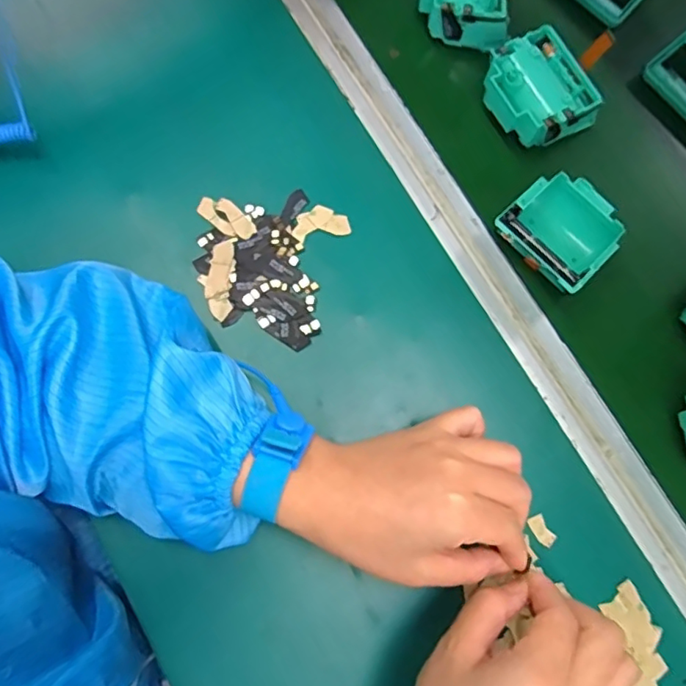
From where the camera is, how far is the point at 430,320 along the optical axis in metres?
0.40

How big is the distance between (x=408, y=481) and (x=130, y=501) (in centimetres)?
15.8

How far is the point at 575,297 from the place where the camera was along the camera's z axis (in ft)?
1.38

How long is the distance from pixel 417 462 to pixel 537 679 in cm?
11.4

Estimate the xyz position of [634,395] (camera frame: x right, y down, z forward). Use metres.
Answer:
(0.209, 0.038, 0.402)

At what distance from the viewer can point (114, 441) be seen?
291 millimetres

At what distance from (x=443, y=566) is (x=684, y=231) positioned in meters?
0.33

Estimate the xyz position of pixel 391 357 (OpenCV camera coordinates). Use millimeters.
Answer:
(34, 10, 395)

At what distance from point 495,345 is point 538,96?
18.9 cm

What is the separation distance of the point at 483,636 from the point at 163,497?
18.4 centimetres

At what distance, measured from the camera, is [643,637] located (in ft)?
1.17

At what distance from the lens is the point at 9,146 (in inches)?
15.61

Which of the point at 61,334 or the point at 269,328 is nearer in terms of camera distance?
the point at 61,334

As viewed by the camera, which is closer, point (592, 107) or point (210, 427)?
point (210, 427)

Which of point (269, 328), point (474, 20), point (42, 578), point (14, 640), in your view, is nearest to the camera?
point (14, 640)

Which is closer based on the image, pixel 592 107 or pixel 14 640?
pixel 14 640

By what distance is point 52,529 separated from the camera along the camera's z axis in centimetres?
32.5

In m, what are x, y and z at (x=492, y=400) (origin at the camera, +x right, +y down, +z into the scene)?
(0.105, 0.041, 0.392)

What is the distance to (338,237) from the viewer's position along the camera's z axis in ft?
1.34

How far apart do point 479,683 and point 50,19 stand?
542mm

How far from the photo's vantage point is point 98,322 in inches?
12.43

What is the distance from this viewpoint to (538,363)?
398 millimetres

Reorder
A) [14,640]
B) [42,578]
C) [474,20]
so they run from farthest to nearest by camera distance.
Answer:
[474,20]
[42,578]
[14,640]
